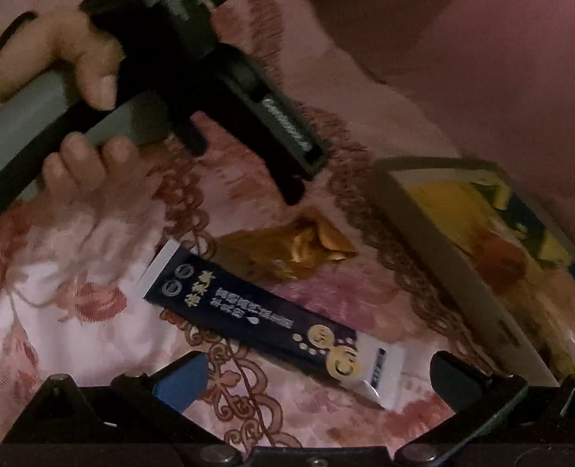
Work out how far the point at (389,329) is from the camera's viewpoint. Reply in plain English.

The distance between the lens and the point at (389,329) is 9.1 in.

Work out how far the point at (169,347) is from the camera's viewpoint. Reply in plain English.

The distance between the lens and the point at (169,347) is 7.3 in.

Work out how far the point at (381,245) is from the camera's viewpoint. Reply in plain English.

The distance between the lens and the point at (381,245) is 11.6 in.

Work out how far the point at (172,12) is from the camera's viewpoint. Reply in plain English.

The distance between the lens and the point at (172,12) is 4.7 in.

Work out how far the point at (429,165) is from the camera's viewpoint. Reply in plain English.

The distance between the lens and the point at (429,165) is 13.8 in.

Work out how far the point at (188,7) is from the camera's viewpoint. Reply in plain English.

The distance between the lens and the point at (188,7) is 4.9 in.

